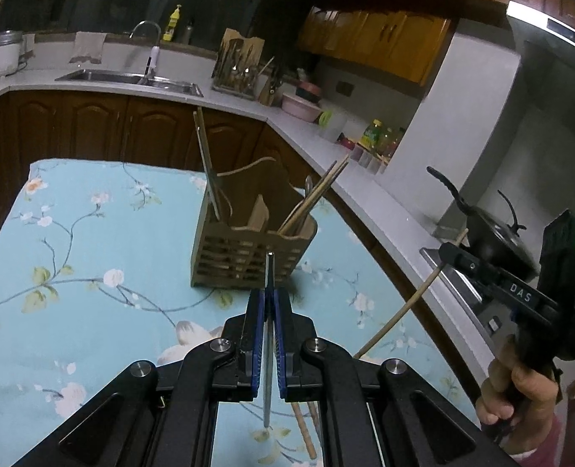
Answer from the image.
**What is the depth value of the spot at pixel (393, 112) (cm)?**
Around 122.9 cm.

**Need depth of the spot at pixel (366, 150) from the camera. Give it in cm.**
Around 114.0 cm.

**how far away is the spot at pixel (245, 190) from the camera in this shot
Give it in cm.**
Around 34.2 cm.

**what is distance of the spot at pixel (425, 222) to the camera
Give it in cm.**
Around 85.2 cm.

**Between the spot at pixel (425, 222) and the spot at pixel (366, 150), what's the distance (cm)?**
Around 47.0 cm.

**how far the spot at pixel (120, 37) from the spot at pixel (96, 88)
Give it in cm.**
Around 62.2 cm.

**How far away does the spot at pixel (120, 37) sit from the point where this was shot (cm)?**
Around 99.6 cm.

